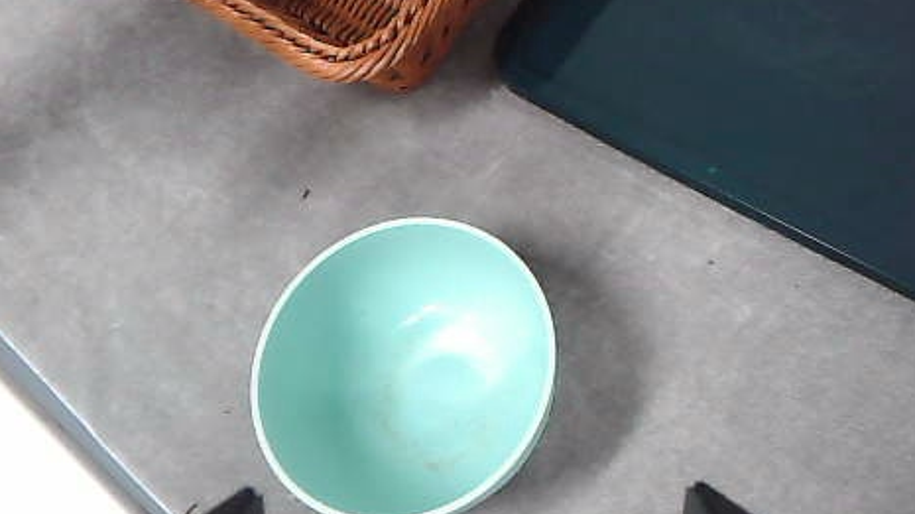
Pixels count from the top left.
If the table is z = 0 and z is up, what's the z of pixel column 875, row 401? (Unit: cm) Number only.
0.0
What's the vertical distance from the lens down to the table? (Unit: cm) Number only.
34.7
